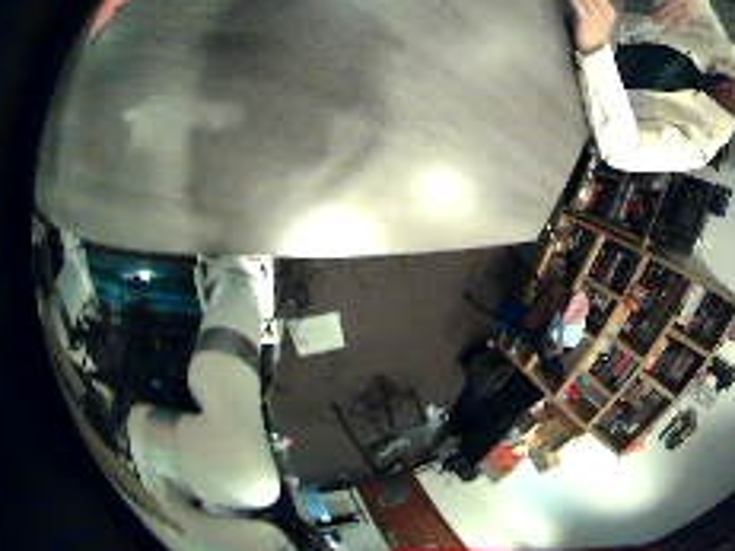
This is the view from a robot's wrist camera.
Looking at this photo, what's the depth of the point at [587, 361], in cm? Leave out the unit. 127.1
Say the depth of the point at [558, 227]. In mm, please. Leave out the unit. 1474
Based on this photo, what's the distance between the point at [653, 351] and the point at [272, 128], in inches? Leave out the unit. 82.6
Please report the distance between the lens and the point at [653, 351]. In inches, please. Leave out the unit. 31.3
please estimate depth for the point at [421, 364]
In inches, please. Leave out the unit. 76.4
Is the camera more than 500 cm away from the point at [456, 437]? no
